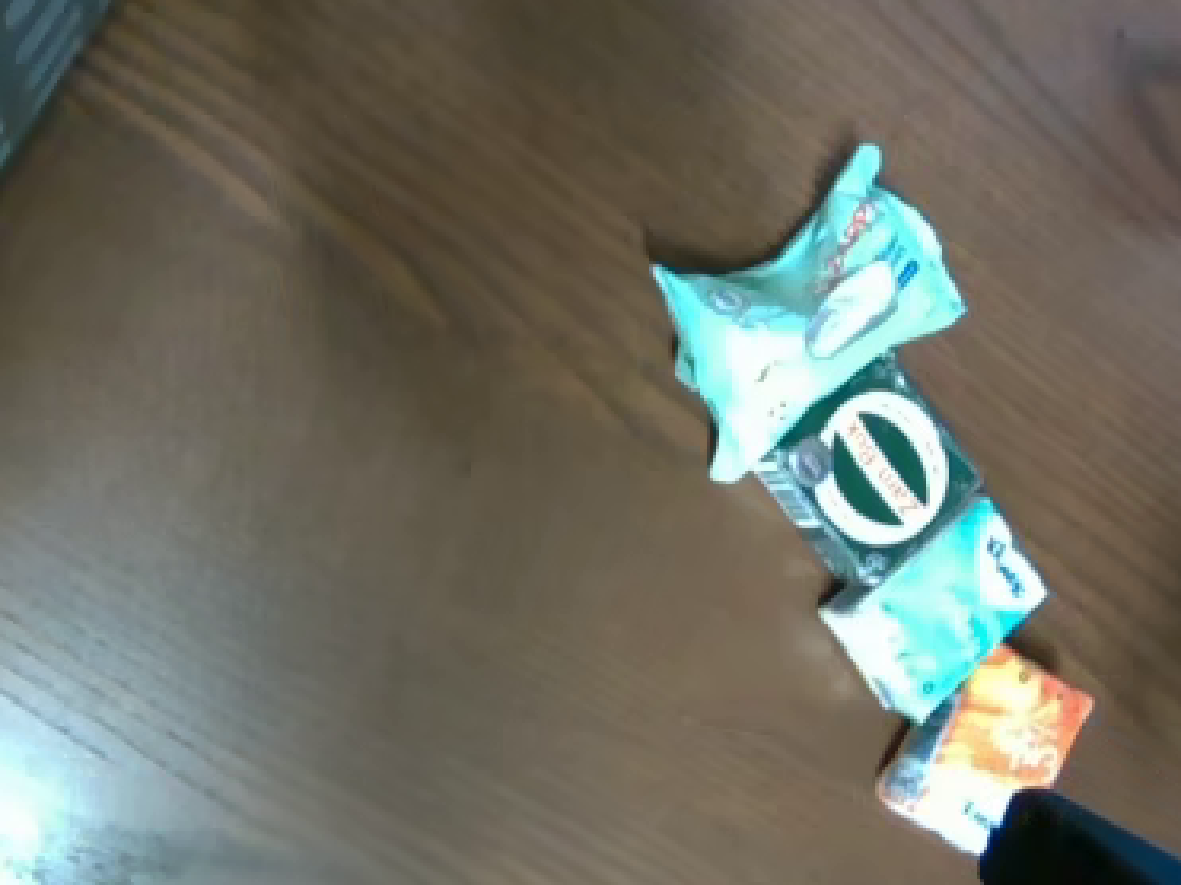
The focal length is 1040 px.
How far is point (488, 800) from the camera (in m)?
0.37
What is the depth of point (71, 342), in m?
0.33
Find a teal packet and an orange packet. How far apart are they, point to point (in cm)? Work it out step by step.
Teal packet: pixel (784, 323), depth ≈ 35.1 cm
Orange packet: pixel (991, 743), depth ≈ 38.0 cm
Offset in the image plane ≈ 17.3 cm
Depth offset = 38.0 - 35.1 = 2.9 cm
Total distance = sqrt(offset in the image plane^2 + depth offset^2) = sqrt(17.3^2 + 2.9^2) = 17.5 cm
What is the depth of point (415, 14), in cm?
36.0
